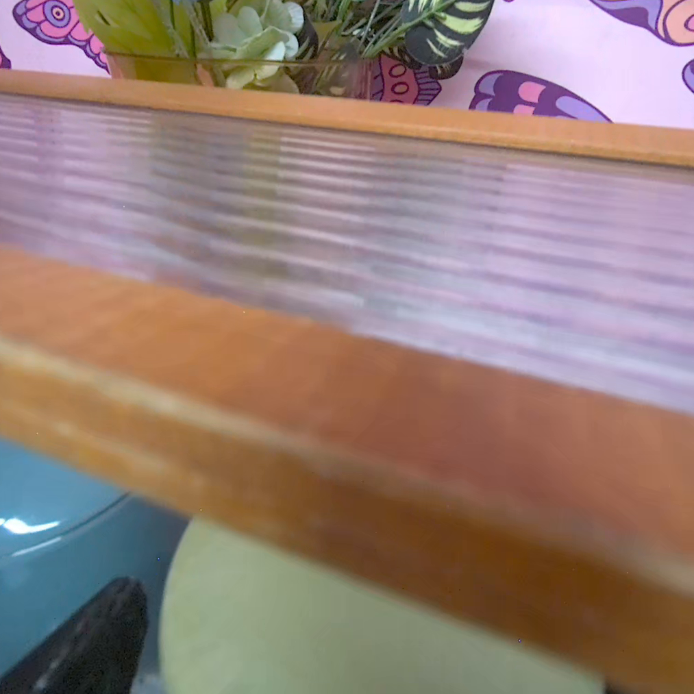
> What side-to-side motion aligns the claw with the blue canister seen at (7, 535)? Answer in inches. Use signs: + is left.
3.3
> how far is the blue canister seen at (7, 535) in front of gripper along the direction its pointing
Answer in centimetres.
1.5
